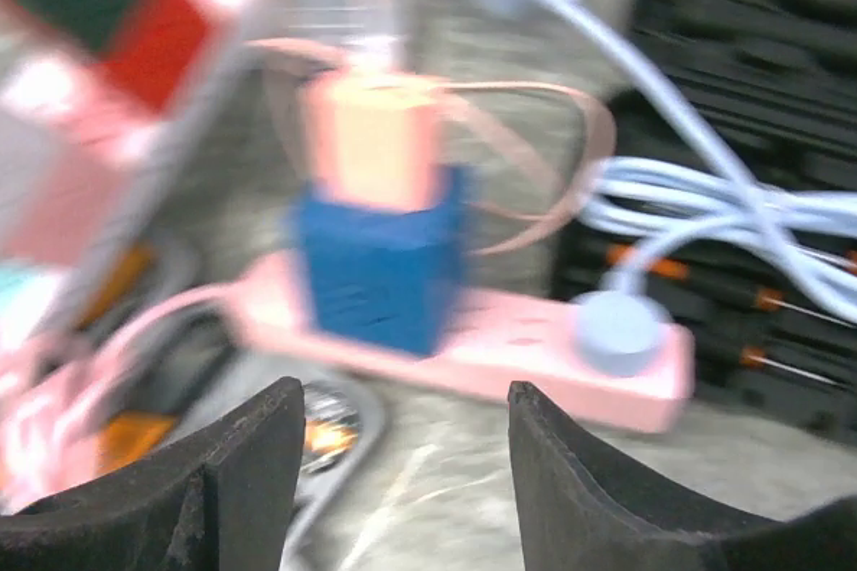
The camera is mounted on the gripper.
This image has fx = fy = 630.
(1) Would moving right or moving left take the gripper away from the blue cube socket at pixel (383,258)?
Solution: right
(2) Should the gripper move right or left so that it ends up closer to the pink power strip?
Solution: right
(3) To place the pink power strip at the blue cube socket, would a person move it down or up in the picture?
Solution: up
